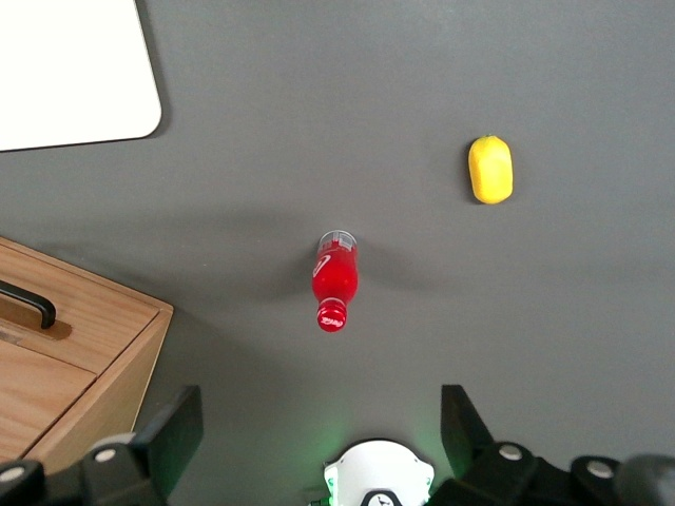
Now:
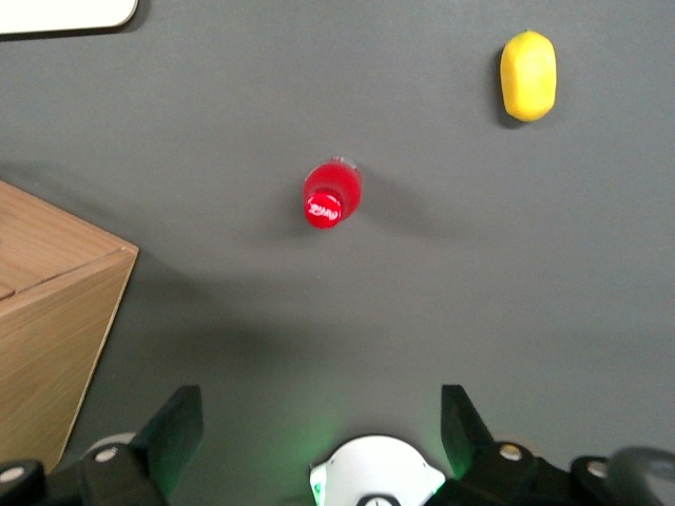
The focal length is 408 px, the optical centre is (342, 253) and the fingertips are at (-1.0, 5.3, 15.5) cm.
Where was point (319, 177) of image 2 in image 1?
[325, 270]
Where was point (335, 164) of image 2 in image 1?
[337, 250]
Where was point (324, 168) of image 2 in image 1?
[328, 258]
